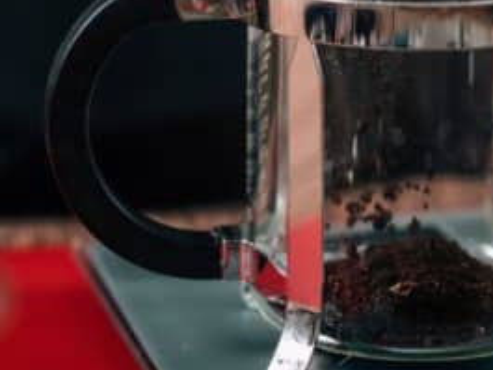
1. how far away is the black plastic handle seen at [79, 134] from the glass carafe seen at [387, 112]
~3.3in
